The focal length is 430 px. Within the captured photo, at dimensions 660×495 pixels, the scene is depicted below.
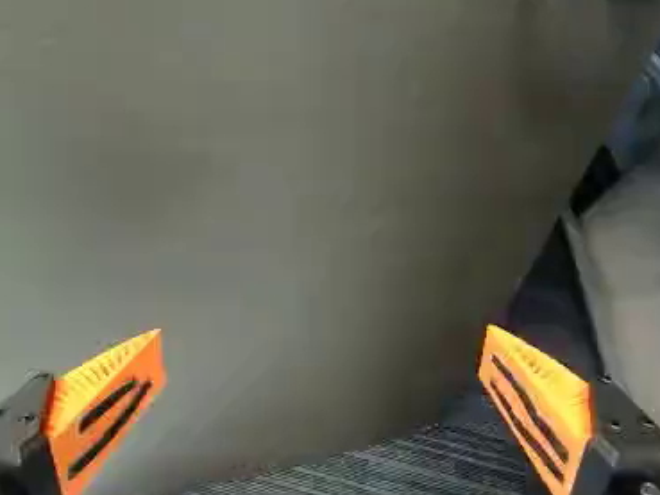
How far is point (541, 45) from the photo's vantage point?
1.305 ft

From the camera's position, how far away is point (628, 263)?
49.58 inches

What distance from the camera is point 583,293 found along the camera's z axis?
1326 mm

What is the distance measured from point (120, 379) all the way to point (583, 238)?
164.9cm

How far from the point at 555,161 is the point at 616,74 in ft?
0.351

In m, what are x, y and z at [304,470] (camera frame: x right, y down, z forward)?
(-0.055, 0.493, 0.942)

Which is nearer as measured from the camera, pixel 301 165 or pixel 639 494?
pixel 639 494

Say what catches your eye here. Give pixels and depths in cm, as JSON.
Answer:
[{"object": "door", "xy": [170, 133], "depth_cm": 34.3}]

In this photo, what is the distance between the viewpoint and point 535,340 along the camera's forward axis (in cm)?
126.7

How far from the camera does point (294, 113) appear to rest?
36.6 centimetres

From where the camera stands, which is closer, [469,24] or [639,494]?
[639,494]

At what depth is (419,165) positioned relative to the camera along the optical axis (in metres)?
0.453

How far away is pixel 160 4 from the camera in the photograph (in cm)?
28.0

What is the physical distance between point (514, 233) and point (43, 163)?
1.797ft

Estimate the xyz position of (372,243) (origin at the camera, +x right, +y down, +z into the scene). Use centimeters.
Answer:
(5.1, -0.4, 51.4)

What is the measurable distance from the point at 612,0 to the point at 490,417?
3.153 feet

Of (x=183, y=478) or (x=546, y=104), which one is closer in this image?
(x=546, y=104)

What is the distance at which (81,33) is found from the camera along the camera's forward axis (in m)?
0.276
